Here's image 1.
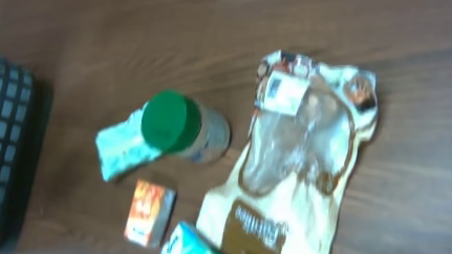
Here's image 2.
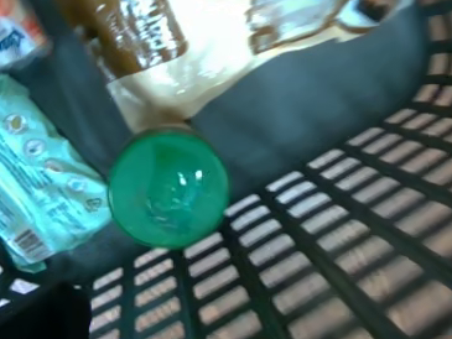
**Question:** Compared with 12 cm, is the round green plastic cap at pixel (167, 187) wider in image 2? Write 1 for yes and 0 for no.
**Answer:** 0

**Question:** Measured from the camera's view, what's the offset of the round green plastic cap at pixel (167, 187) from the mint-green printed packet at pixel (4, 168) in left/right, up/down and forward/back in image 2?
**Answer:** right: 11.1 cm, down: 1.0 cm and back: 3.1 cm

